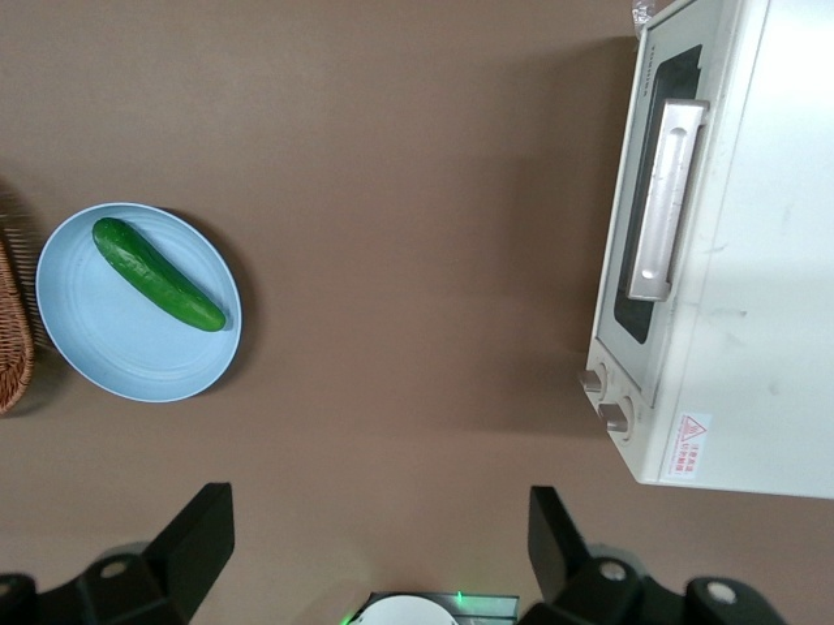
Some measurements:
### Could you tell me the width of the plate at (x=111, y=332), in mm? Roughly is fine. Reply in plain English.
Looks like 224 mm.

### Wider than 30 mm? I mean the cucumber.
yes

### Check which of the silver bar handle and the plate at (x=111, y=332) is farther from the camera. Reply in plain English.
That would be the plate.

### Please, the length of the cucumber, in mm? Roughly is fine. Reply in plain English.
About 156 mm, I think.

